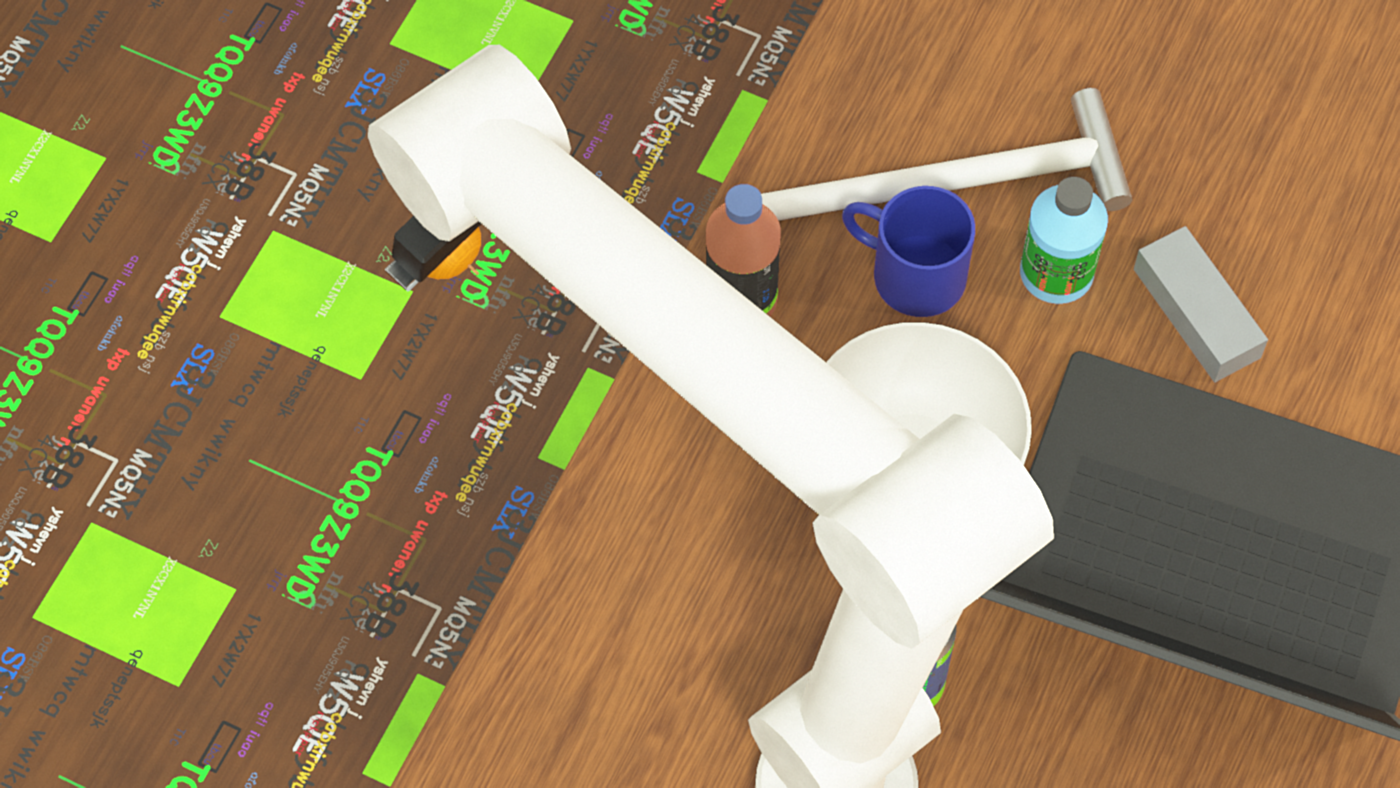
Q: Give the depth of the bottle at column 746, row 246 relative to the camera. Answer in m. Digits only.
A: 2.37
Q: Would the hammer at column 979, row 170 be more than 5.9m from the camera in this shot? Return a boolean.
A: false
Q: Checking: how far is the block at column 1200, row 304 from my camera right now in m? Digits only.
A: 2.45
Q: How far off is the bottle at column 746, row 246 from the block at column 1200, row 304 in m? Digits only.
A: 0.40
